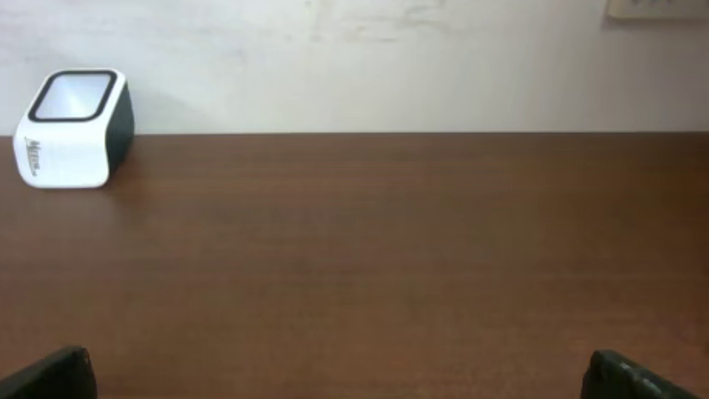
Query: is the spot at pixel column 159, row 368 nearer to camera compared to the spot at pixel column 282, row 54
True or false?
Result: True
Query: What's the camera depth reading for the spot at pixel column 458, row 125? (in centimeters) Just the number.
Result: 63.1
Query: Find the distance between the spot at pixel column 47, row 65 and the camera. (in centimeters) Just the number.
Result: 57.0
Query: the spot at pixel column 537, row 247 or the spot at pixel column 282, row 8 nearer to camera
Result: spot at pixel column 537, row 247
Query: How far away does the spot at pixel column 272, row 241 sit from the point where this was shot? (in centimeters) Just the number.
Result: 42.3
